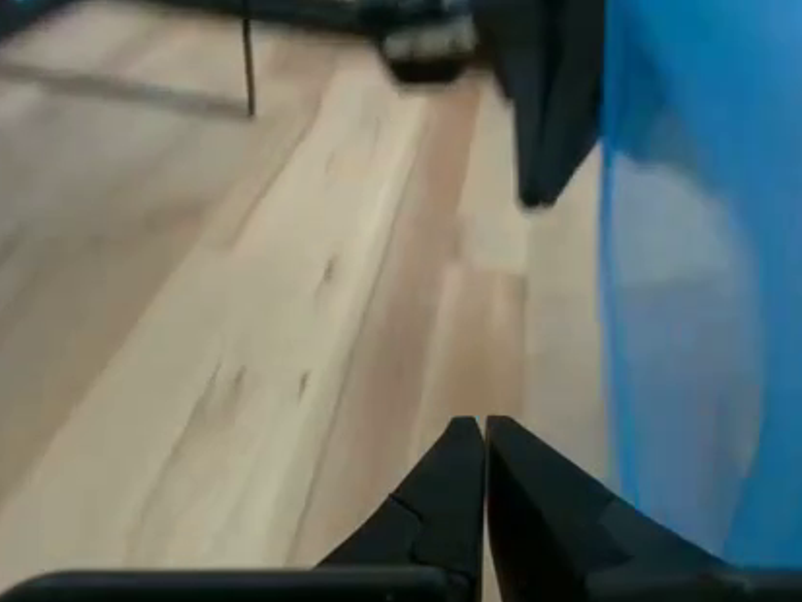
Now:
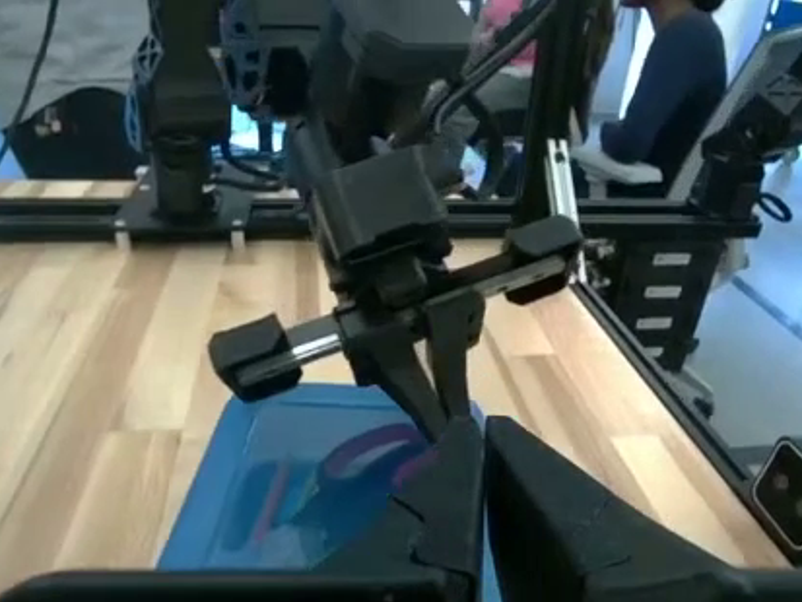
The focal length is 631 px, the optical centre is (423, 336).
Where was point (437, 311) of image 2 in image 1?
moved
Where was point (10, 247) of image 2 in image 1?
[315, 37]
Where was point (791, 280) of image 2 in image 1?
out of view
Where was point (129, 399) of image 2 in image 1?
[463, 229]
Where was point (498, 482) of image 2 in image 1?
on the gripper
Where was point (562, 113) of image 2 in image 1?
out of view
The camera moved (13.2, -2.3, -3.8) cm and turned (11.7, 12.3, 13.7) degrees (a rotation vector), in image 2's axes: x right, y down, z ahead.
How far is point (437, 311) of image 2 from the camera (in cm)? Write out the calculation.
In image 1: it moved, so can't triangulate
Depth ≈ 30.6 cm
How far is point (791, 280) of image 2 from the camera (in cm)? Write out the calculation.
In image 1: out of view, so can't triangulate
Depth ≈ 268.9 cm
